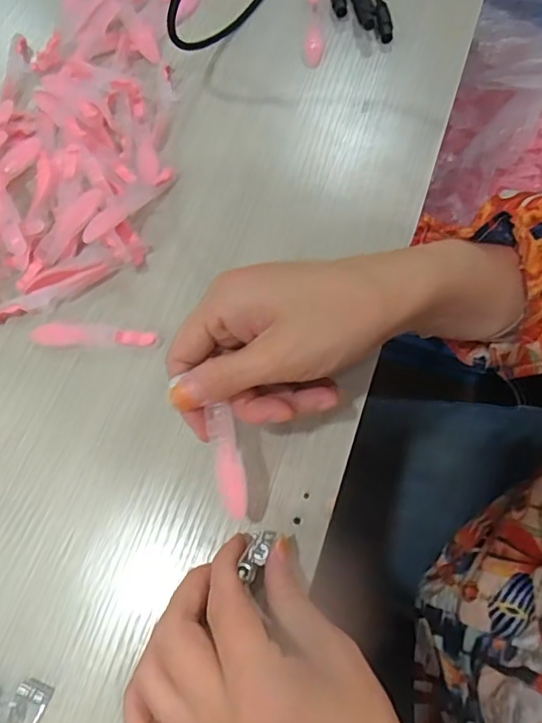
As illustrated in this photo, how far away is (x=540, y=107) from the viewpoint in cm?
85.4

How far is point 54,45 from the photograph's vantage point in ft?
1.293

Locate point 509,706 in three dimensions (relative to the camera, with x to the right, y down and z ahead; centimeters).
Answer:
(11.6, 16.8, 28.4)

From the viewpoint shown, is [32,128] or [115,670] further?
[32,128]

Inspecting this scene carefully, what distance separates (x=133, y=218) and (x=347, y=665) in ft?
0.902

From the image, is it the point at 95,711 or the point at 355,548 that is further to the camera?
the point at 355,548

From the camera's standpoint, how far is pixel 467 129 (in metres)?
0.869

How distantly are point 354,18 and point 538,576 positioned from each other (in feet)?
1.303

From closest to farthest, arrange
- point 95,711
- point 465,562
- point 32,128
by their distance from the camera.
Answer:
point 95,711, point 32,128, point 465,562

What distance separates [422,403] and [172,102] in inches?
13.92

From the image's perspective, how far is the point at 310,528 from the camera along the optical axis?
290mm

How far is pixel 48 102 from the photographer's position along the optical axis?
0.386m

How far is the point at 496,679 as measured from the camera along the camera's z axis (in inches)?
11.95

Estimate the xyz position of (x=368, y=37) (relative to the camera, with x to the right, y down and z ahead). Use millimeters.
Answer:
(72, -241, 395)

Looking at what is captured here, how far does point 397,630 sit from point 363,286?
13.33 inches

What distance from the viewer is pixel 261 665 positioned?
0.218 metres

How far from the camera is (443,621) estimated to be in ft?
1.230

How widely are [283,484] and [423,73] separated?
0.305m

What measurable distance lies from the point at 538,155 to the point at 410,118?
1.933 feet

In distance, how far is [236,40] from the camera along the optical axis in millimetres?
402

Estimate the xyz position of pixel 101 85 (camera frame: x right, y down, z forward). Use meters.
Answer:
(-0.120, -0.197, 0.377)

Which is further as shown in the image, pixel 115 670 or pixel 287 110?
pixel 287 110

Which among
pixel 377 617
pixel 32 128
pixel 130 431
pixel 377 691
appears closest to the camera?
pixel 377 691
